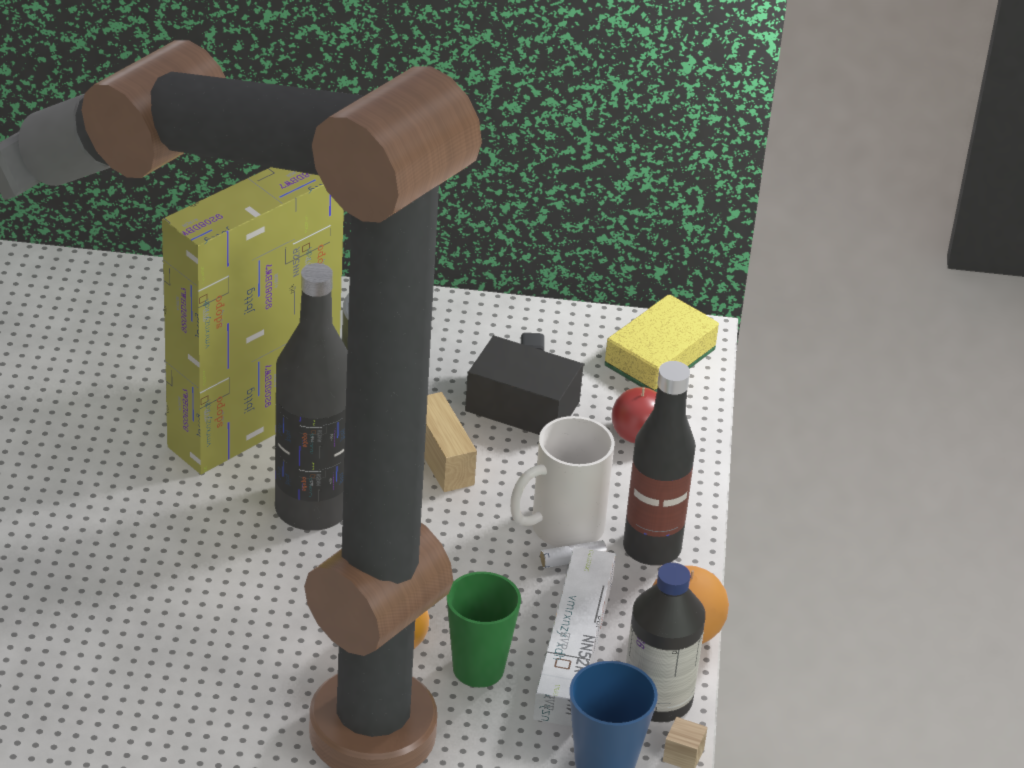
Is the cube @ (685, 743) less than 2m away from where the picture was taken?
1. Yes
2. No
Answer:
2
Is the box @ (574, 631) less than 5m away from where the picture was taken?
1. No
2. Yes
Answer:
2
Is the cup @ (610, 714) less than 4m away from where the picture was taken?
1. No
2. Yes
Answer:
2
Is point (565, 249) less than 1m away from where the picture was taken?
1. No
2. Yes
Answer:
1
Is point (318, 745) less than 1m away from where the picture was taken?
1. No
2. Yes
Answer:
1
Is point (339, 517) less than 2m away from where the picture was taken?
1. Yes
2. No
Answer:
2
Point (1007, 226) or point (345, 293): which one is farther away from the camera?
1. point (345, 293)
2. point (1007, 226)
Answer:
2
